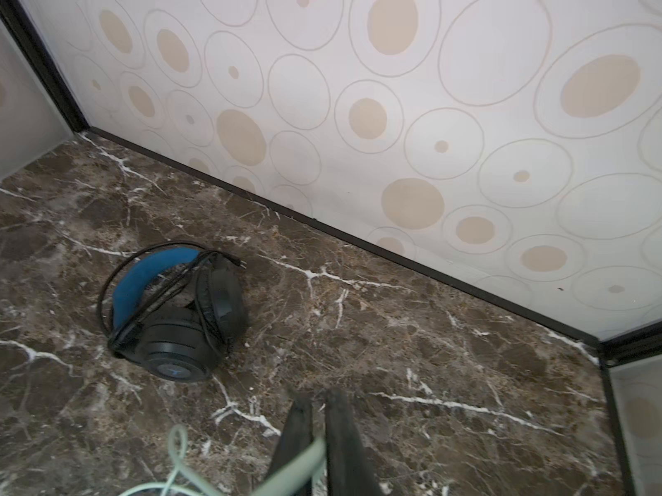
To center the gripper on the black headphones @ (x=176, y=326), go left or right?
Left for the black headphones @ (x=176, y=326).
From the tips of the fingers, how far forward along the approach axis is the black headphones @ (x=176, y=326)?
18.5 centimeters ahead.
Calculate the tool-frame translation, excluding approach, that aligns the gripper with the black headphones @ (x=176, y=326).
Move the gripper 16.1 centimeters left and 13.5 centimeters down.
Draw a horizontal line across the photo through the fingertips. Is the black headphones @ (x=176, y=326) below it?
No.
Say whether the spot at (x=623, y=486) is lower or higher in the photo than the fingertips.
The spot at (x=623, y=486) is lower in the photo.
